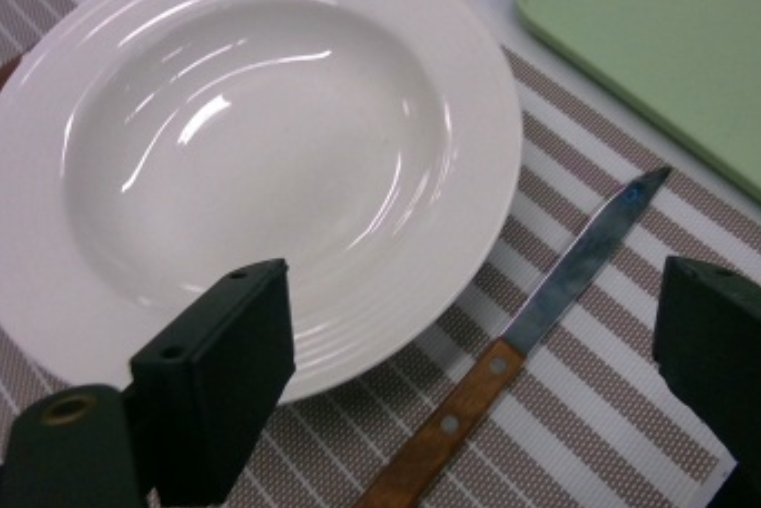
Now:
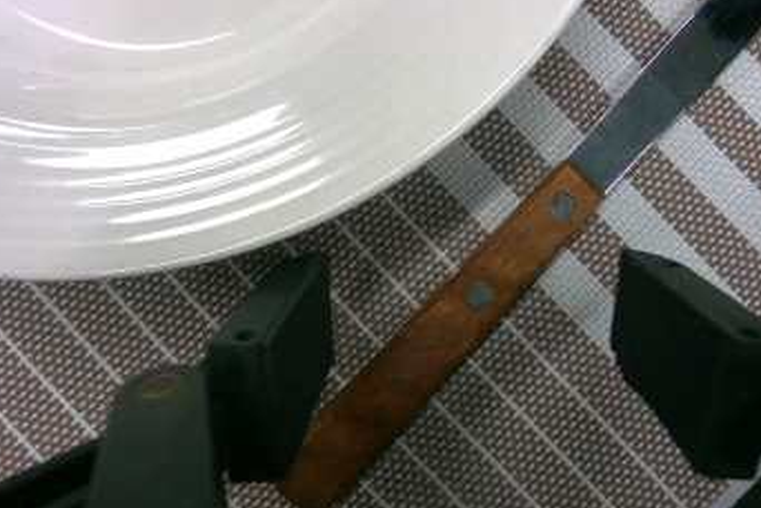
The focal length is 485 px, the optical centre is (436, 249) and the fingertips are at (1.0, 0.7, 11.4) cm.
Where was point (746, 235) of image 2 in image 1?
[627, 378]
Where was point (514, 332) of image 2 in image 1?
[477, 452]
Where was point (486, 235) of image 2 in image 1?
[454, 386]
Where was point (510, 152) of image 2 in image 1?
[468, 332]
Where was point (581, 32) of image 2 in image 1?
[507, 258]
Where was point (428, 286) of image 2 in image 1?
[419, 421]
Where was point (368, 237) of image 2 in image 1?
[380, 390]
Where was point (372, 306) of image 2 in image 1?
[383, 436]
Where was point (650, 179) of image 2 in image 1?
[559, 345]
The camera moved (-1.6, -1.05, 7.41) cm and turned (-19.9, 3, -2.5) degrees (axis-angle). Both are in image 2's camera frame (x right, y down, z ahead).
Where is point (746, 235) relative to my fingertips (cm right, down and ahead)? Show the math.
Match in image 1: (627, 378)
Lens distortion: small
Corrected for the turn = (627, 378) rotated by (19.9, -3, 2.5) degrees = (591, 213)
Disparity in x = 591 − 746 = -155 px
Pixels from centre = 591 − 436 = 155 px
Depth = (focal length × move right − pixels from centre × move ahead) / disparity = (485 × (-1.6) − 155 × 7.41) / (-155) = (-776 − 1148.55) / (-155) = -1924.55 / (-155) = 12.4 cm
Right of the camera = (x − centre x) × depth / focal length = (746 − 436) × 12.4 / 485 = 7.9 cm
Down from the camera = (y − centre y) × depth / focal length = (235 − 249) × 12.4 / 485 = -0.4 cm
From the fingertips = (right, down, depth) − fingertips = (7.9, -0.4, 12.4) − (1.0, 0.7, 11.4) = (6.9, -1.1, 1.0) cm
Is that point where the fingertips would close? no
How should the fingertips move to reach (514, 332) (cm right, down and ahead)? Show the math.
Match in image 1: (477, 452)
Lens distortion: small
Corrected for the turn = (477, 452) rotated by (19.9, -3, 2.5) degrees = (444, 273)
Disparity in x = 444 − 514 = -70 px
Pixels from centre = 444 − 436 = 8 px
Depth = (focal length × move right − pixels from centre × move ahead) / disparity = (485 × (-1.6) − 8 × 7.41) / (-70) = (-776 − 59.28) / (-70) = -835.28 / (-70) = 11.9 cm
Right of the camera = (x − centre x) × depth / focal length = (514 − 436) × 11.9 / 485 = 1.9 cm
Down from the camera = (y − centre y) × depth / focal length = (332 − 249) × 11.9 / 485 = 2.0 cm
From the fingertips = (right, down, depth) − fingertips = (1.9, 2.0, 11.9) − (1.0, 0.7, 11.4) = (0.9, 1.3, 0.5) cm
Is that point where the fingertips would close? maybe
